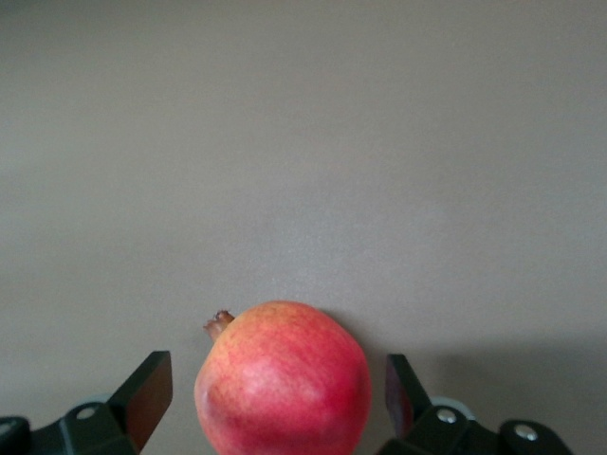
<question>Sideways, where's the fruit at (x=283, y=379) compared to the fingertips (cm)?</question>
<answer>right by 0.2</answer>
